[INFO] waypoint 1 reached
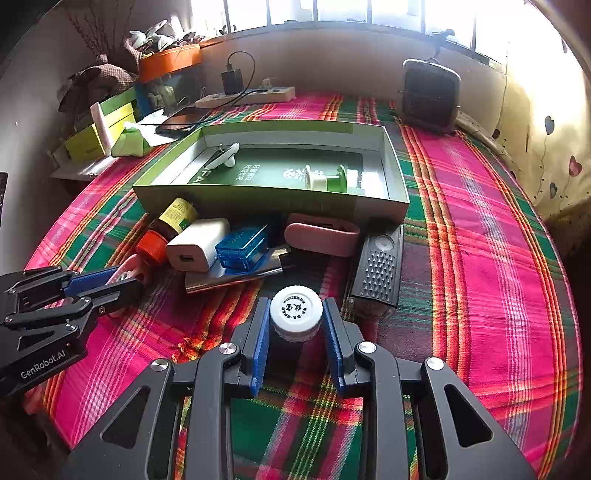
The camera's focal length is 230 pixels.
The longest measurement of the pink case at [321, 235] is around five centimetres.
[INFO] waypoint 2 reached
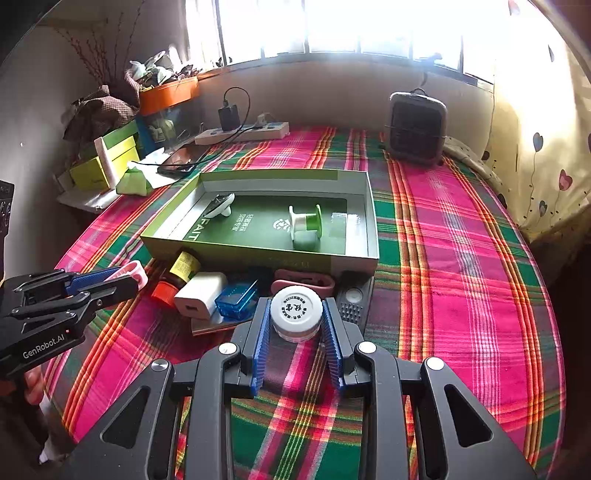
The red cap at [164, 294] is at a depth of sixteen centimetres.
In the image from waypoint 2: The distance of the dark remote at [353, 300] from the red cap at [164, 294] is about fifteen centimetres.
